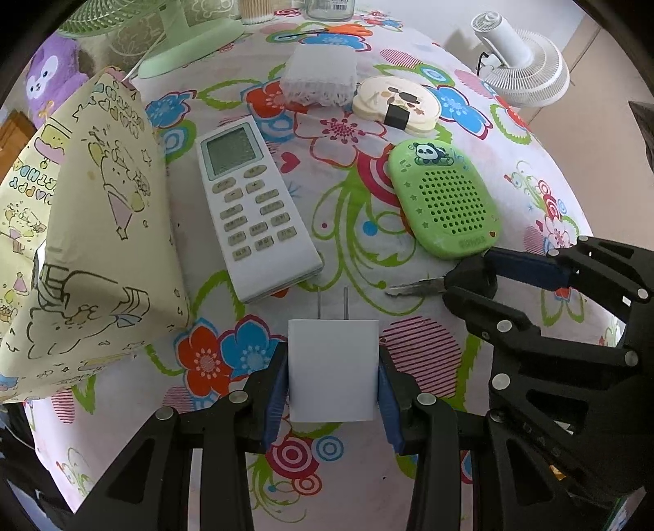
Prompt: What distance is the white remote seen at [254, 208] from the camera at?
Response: 0.122 m.

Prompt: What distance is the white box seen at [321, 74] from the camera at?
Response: 0.139 m.

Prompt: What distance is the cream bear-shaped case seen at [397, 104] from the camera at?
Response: 0.159 m.

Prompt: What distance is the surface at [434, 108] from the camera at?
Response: 0.161 m.

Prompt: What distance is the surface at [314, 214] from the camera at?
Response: 0.144 m.

